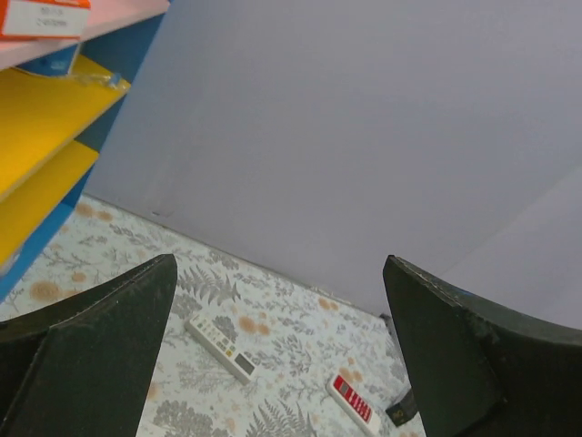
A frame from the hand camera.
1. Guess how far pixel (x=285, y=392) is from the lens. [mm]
About 653 mm from the camera.
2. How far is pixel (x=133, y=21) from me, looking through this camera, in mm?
Maybe 358 mm.
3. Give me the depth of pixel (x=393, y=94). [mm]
Estimated at 695 mm.
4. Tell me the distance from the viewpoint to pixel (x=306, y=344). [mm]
I'd estimate 789 mm.
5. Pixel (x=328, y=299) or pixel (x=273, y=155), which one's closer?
Pixel (x=273, y=155) is nearer the lens.
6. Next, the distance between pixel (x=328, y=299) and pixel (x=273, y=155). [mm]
Best guess: 448 mm.
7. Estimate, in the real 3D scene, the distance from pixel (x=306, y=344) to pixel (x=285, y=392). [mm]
approx 150 mm
